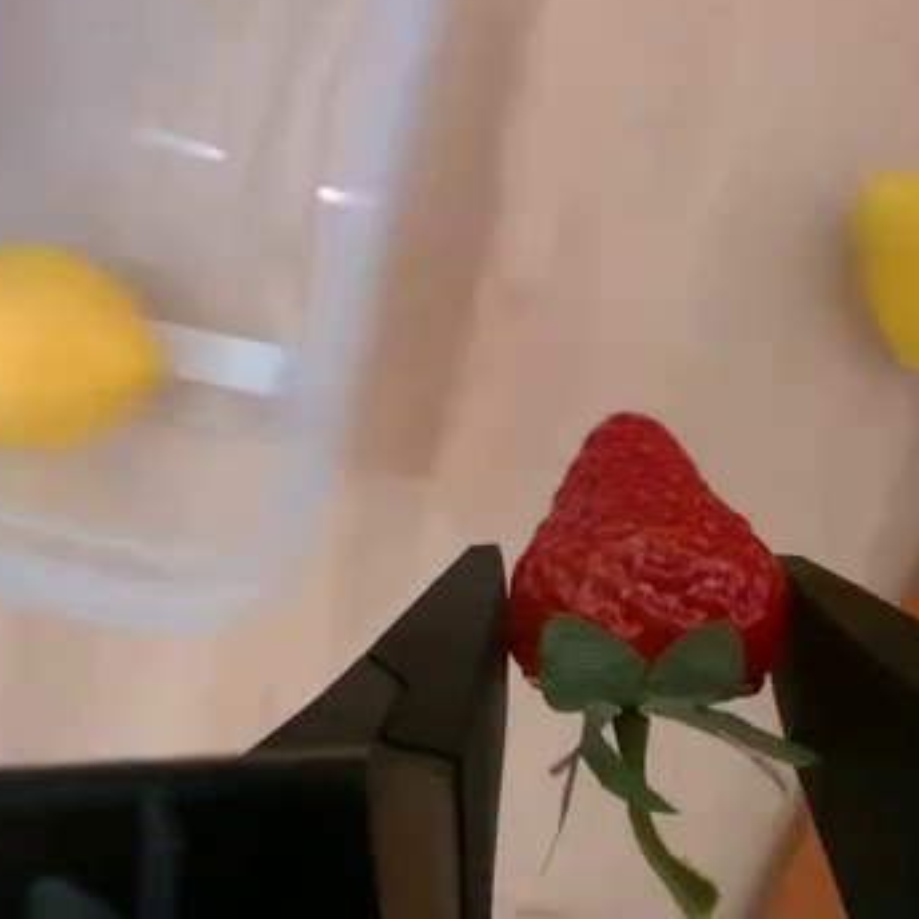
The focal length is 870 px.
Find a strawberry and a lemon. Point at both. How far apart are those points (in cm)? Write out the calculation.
Strawberry: pixel (650, 589), depth ≈ 8.9 cm
Lemon: pixel (20, 348), depth ≈ 16.9 cm
Difference in the image plane ≈ 11.9 cm
Depth difference = 16.9 - 8.9 = 8.0 cm
Straight-line distance = √(difference in the image plane² + depth difference²) = √(11.9² + 8.0²) = 14.3 cm
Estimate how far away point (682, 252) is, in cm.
20.8
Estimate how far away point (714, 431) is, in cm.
21.3
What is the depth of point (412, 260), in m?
0.207
